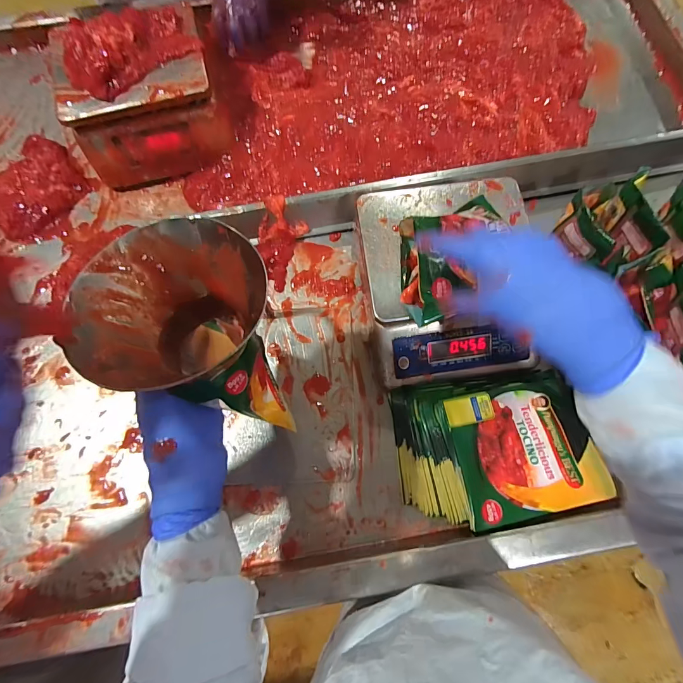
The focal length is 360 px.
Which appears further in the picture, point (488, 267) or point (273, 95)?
point (273, 95)

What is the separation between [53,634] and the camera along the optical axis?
0.434 metres

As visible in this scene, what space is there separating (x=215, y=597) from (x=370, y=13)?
3.113ft

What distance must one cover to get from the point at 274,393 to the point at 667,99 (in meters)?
0.894

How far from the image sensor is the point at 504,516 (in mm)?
425

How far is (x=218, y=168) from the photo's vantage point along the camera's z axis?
629 mm

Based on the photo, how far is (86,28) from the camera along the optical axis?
1.674 ft

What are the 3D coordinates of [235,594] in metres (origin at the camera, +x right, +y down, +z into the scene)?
(-0.085, 0.205, 0.310)

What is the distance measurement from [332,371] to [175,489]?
0.870 feet

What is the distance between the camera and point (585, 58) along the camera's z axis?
665mm

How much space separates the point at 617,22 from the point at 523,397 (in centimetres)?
82.2

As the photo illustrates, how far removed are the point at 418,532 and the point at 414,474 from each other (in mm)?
69

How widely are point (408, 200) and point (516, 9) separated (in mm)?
572

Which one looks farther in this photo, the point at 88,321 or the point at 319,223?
the point at 319,223

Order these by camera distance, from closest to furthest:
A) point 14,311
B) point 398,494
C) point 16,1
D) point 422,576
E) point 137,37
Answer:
point 14,311 < point 422,576 < point 398,494 < point 137,37 < point 16,1

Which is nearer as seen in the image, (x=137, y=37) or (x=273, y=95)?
(x=137, y=37)

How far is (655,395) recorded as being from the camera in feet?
0.751

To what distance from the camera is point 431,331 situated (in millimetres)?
461

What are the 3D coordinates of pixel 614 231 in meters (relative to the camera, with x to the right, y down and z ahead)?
(0.391, -0.157, 0.488)

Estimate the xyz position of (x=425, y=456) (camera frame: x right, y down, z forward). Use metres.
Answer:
(0.110, 0.148, 0.473)

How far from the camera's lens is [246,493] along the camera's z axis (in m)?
0.491

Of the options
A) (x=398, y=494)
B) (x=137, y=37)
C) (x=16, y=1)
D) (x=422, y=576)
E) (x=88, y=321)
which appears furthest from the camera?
(x=16, y=1)

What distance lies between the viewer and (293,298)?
57.8cm
